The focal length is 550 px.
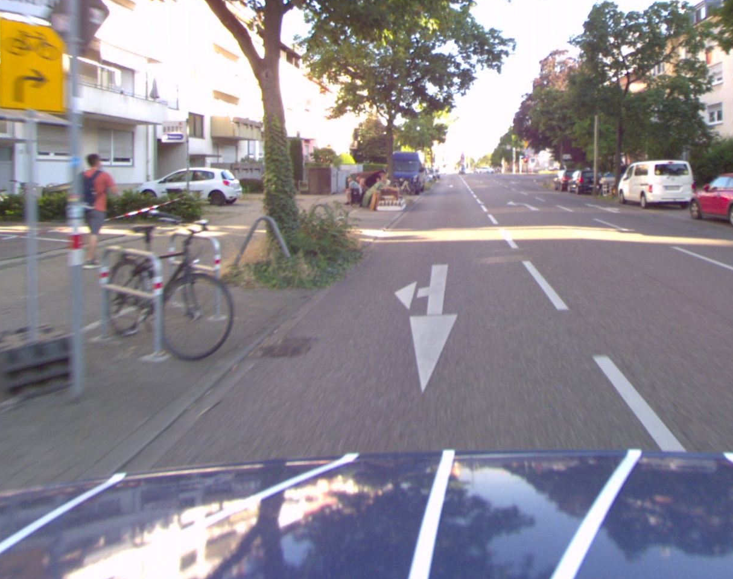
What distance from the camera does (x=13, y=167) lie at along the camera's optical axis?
19.1m

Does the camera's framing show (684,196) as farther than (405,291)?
Yes

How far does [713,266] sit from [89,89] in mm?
20200

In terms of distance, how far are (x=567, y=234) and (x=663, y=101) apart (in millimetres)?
11750

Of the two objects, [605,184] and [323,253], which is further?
[605,184]

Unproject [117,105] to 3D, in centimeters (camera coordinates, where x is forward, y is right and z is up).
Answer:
(2140, -922, 699)

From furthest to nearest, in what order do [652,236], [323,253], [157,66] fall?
[157,66] > [652,236] > [323,253]

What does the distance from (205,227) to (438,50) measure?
13.2 meters

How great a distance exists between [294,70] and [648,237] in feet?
138

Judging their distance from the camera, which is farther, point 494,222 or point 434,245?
point 494,222

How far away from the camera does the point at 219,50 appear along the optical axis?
32.8m

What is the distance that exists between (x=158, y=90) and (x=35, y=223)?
10.2 m

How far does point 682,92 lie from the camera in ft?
62.6

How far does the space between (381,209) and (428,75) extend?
5624 mm

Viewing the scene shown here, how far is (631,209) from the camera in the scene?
19475 mm

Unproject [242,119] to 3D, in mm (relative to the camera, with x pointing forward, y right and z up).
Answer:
(32863, -7199, 10152)

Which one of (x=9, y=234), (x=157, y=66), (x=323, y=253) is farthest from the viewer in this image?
(x=157, y=66)

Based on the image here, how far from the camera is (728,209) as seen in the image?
1304 centimetres

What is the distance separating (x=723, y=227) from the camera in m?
13.6

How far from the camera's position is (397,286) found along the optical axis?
26.4ft

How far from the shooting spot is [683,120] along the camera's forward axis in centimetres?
1909

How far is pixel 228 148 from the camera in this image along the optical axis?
3543 centimetres

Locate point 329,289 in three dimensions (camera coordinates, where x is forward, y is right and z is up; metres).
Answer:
(8.15, -0.45, 0.03)
